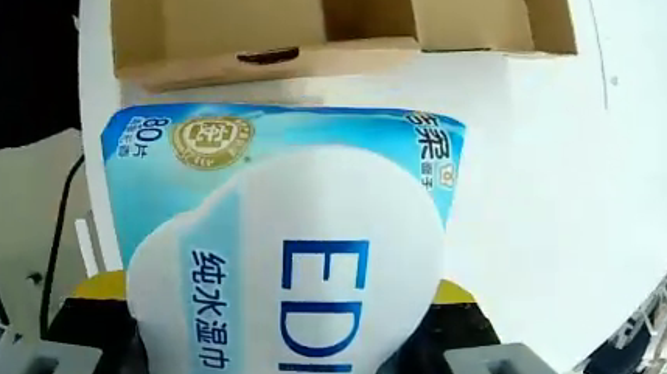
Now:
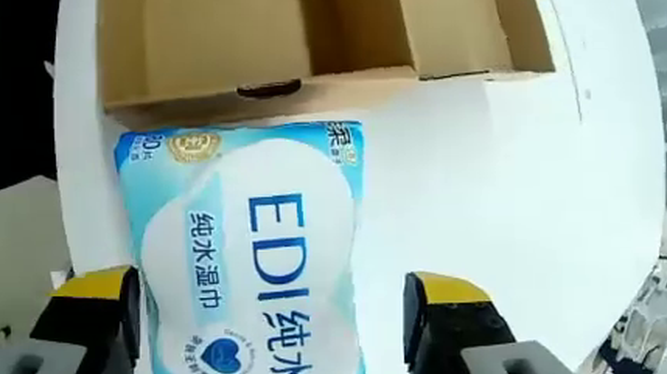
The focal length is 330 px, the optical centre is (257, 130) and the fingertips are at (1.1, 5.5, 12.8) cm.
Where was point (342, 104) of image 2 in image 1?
[350, 72]
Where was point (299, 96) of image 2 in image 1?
[301, 66]
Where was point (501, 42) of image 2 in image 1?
[521, 17]
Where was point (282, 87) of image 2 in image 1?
[281, 54]
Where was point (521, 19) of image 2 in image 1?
out of view
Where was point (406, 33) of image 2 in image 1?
[411, 2]
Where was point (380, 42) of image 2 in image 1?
[389, 11]
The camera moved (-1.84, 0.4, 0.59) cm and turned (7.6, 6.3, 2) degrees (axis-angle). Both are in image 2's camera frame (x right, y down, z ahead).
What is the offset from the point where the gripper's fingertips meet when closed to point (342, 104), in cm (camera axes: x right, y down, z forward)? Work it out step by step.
In image 1: (350, 72)
Lens distortion: small
Without the rotation = (350, 72) rotated by (-7.6, -6.3, -2) degrees = (310, 115)
Shift in x = 310 - 342 = -32 px
Pixels from centre = 310 - 257 = 53 px
Depth = (focal length × move right - pixels from centre × move ahead) / shift = (330 × (-1.84) - 53 × 0.59) / (-32) = (-607.2 - 31.27) / (-32) = -638.47 / (-32) = 20.0 cm
Right of the camera ≈ 5.3 cm
Down from the camera ≈ -1.6 cm
From the fingertips = (right, down, depth) - fingertips = (5.3, -1.6, 20.0) - (1.1, 5.5, 12.8) = (4.2, -7.1, 7.2) cm
If I closed now, would that point be between the fingertips? no
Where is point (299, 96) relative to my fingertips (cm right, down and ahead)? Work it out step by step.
In image 1: (301, 66)
Lens distortion: small
Without the rotation = (301, 66) rotated by (-7.6, -6.3, -2) degrees = (263, 110)
Shift in x = 263 - 299 = -36 px
Pixels from centre = 263 - 257 = 6 px
Depth = (focal length × move right - pixels from centre × move ahead) / shift = (330 × (-1.84) - 6 × 0.59) / (-36) = (-607.2 - 3.54) / (-36) = -610.74 / (-36) = 17.0 cm
Right of the camera = (x - centre x) × depth / focal length = (299 - 257) × 17.0 / 330 = 2.2 cm
Down from the camera = (y - centre y) × depth / focal length = (96 - 130) × 17.0 / 330 = -1.8 cm
From the fingertips = (right, down, depth) - fingertips = (2.2, -1.8, 17.0) - (1.1, 5.5, 12.8) = (1.1, -7.3, 4.2) cm
If I closed now, would that point be between the fingertips? no
